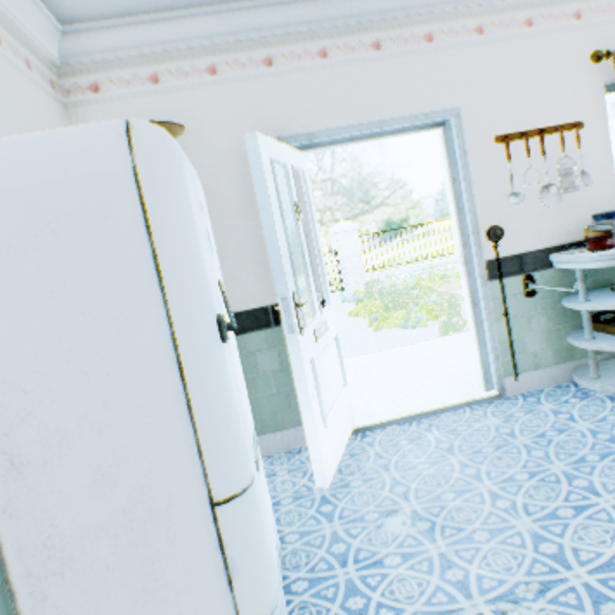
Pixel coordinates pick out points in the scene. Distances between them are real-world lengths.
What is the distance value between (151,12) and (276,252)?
1924mm

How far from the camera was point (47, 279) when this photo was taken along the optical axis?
1780 mm

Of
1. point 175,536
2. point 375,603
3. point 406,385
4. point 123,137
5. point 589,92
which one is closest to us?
point 123,137

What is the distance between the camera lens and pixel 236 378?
2.19 meters

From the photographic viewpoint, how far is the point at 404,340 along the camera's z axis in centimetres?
1000

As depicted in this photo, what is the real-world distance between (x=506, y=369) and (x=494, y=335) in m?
0.31

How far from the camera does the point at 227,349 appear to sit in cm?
205

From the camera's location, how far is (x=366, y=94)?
4.06 metres

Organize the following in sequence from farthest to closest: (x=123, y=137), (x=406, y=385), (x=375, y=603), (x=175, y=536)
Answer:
(x=406, y=385)
(x=375, y=603)
(x=175, y=536)
(x=123, y=137)

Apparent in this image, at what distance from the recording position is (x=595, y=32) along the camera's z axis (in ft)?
13.8

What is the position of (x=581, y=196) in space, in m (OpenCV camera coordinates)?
(2.19, -0.89, 4.31)

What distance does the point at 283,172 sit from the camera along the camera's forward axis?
356cm

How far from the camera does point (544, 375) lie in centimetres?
442

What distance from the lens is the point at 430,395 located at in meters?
4.78

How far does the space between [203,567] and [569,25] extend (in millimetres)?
4483

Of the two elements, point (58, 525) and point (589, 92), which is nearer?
point (58, 525)

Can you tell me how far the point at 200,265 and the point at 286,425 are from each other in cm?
256

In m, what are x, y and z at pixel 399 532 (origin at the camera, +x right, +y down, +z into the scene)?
(0.47, 1.14, 2.80)

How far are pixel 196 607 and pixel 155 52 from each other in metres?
3.44

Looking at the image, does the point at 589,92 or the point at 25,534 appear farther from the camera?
the point at 589,92

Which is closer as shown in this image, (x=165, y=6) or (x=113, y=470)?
(x=113, y=470)

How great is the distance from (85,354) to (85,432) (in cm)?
26

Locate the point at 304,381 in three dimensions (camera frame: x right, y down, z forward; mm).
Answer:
(-13, 437, 3274)
